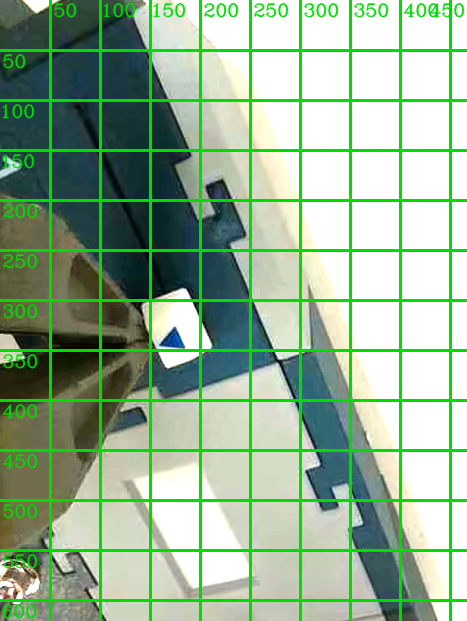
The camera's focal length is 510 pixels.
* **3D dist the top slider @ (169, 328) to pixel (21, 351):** 2.0 inches
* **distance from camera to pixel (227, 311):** 5.7 inches
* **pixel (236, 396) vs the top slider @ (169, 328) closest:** The top slider @ (169, 328)
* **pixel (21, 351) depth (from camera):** 5.9 inches
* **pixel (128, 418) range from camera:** 6.3 inches
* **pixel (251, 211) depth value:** 5.3 inches
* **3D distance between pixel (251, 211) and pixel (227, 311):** 1.1 inches
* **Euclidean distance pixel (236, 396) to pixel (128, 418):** 1.4 inches
